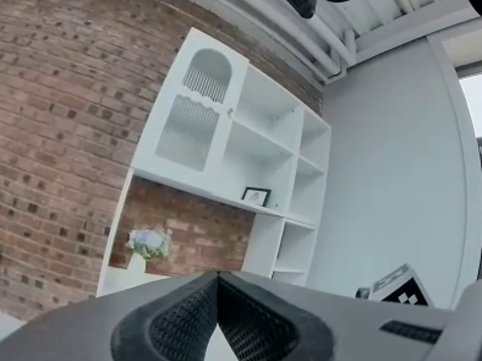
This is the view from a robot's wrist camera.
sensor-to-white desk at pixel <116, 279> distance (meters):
0.70
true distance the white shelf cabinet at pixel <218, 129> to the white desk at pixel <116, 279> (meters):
0.78
